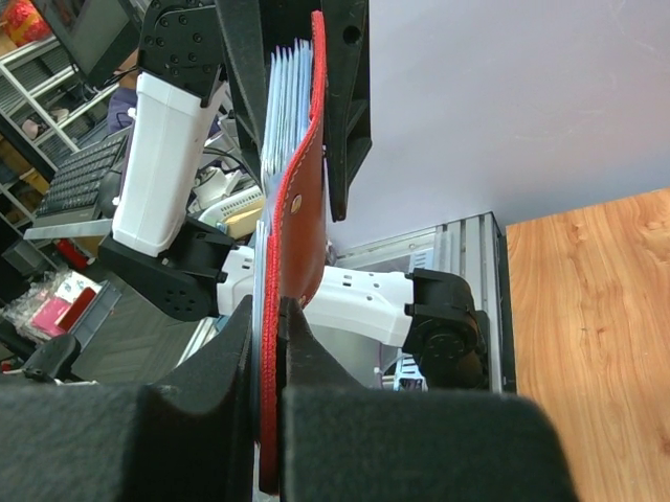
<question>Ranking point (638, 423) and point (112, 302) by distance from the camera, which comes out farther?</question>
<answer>Point (112, 302).</answer>
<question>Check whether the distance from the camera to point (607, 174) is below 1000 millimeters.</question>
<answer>Yep.</answer>
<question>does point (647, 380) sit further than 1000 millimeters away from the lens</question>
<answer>Nope.</answer>
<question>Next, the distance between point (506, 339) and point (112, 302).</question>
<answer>About 3359 millimeters.</answer>
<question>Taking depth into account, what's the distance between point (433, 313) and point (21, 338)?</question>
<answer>About 3638 millimeters.</answer>
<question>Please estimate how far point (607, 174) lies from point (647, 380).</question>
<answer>About 317 millimeters.</answer>
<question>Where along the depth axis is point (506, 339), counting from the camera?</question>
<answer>About 569 millimeters.</answer>
